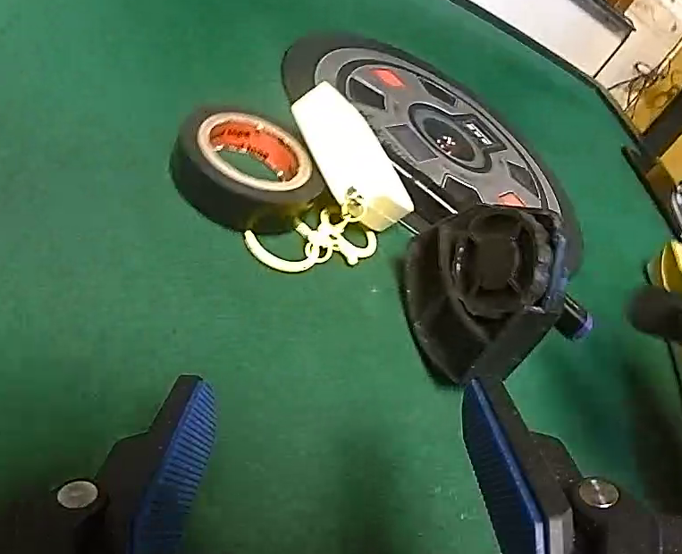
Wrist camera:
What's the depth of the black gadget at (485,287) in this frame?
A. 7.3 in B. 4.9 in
A
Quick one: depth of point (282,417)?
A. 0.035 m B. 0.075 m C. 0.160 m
C
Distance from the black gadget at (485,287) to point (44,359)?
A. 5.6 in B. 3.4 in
A
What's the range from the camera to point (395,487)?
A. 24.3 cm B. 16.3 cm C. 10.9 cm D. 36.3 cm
B
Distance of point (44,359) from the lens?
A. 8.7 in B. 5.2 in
B
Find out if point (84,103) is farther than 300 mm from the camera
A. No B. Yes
A
